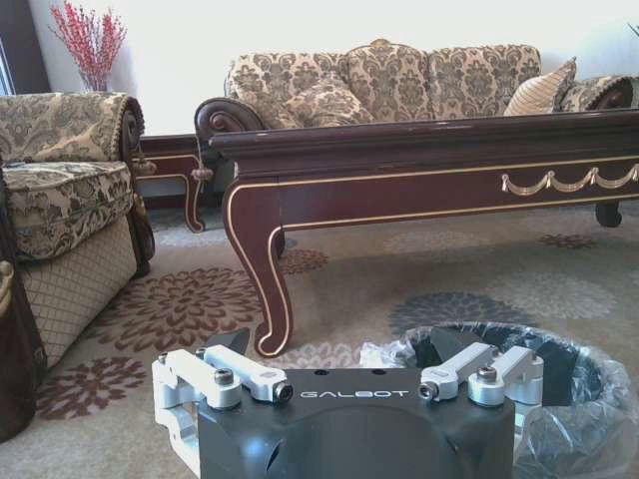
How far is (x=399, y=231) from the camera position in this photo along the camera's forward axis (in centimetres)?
190.8

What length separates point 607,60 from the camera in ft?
9.478

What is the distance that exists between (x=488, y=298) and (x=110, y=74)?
2645 millimetres

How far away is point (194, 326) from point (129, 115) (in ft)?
2.704

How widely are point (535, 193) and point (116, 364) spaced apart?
41.84 inches

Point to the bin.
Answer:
[568, 398]

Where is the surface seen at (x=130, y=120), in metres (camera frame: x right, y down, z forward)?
(-0.687, -0.449, 1.405)

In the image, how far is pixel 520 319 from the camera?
3.331 feet

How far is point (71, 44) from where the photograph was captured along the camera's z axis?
2281mm

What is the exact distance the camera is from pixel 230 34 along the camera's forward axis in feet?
8.428

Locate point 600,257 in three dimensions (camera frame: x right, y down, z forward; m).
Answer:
(1.002, 0.046, 1.402)

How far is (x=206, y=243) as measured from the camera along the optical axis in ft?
6.135

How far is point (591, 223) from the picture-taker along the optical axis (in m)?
1.845

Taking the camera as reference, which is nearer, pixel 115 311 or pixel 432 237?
pixel 115 311

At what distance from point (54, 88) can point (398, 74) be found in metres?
2.189

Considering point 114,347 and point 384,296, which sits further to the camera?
point 384,296

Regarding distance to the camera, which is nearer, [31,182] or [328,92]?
[31,182]

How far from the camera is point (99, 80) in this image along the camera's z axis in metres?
2.398
